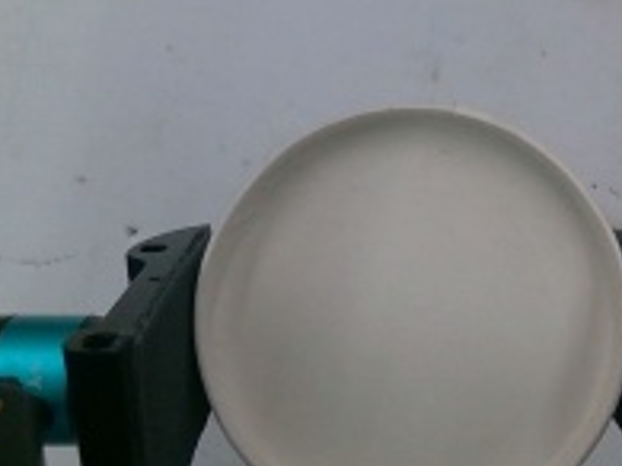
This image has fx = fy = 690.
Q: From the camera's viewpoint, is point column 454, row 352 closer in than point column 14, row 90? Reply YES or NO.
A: YES
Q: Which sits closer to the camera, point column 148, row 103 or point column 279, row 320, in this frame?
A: Point column 279, row 320
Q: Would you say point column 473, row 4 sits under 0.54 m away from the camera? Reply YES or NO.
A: YES
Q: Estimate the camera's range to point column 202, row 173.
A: 0.310 m
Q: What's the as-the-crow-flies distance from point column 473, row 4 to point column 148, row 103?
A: 0.151 m
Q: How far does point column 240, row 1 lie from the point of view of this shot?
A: 0.319 m
